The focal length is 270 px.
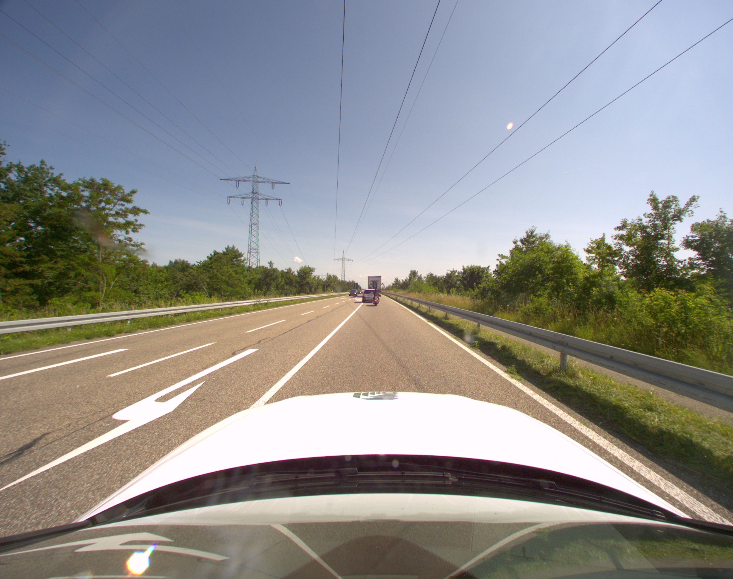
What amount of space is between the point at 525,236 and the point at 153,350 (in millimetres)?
28778

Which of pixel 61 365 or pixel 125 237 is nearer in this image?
pixel 61 365

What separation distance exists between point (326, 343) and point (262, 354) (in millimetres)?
1922

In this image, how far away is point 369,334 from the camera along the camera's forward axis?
924 centimetres

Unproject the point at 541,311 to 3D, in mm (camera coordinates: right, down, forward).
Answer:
(7424, 1010, 11996)

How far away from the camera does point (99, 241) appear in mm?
20313

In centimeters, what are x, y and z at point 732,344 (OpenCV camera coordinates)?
(705, 109, 535)

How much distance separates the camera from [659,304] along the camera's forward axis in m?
6.79

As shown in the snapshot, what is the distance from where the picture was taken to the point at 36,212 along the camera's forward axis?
16.9 meters

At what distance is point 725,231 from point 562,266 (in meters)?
5.71

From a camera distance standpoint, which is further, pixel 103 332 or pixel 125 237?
pixel 125 237

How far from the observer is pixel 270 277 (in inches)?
1586

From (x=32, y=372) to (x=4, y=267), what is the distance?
13.6 metres

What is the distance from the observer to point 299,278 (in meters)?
54.5

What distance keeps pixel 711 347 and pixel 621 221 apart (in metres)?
7.34

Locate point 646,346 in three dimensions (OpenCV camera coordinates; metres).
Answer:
(6.60, 1.38, 6.59)

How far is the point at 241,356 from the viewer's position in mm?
6264

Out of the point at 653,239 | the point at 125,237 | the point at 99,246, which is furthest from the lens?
the point at 99,246

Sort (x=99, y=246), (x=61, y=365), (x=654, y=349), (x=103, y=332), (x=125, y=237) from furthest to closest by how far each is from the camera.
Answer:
(x=99, y=246) > (x=125, y=237) > (x=103, y=332) > (x=654, y=349) > (x=61, y=365)

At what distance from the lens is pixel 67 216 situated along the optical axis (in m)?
17.1

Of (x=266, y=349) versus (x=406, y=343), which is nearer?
(x=266, y=349)

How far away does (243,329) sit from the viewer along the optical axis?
10.6 m

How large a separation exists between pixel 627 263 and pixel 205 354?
14502 mm
